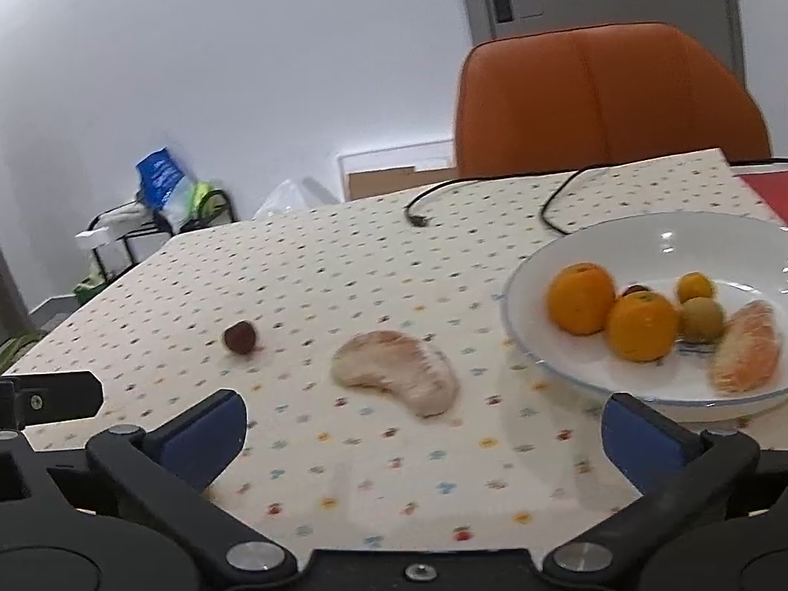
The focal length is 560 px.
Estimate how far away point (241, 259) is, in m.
0.559
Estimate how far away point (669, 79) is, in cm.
71.3
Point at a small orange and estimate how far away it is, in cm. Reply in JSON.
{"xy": [582, 296], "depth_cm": 29.9}
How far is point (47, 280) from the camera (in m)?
2.409
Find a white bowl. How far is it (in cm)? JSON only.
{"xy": [751, 259], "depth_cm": 31.2}
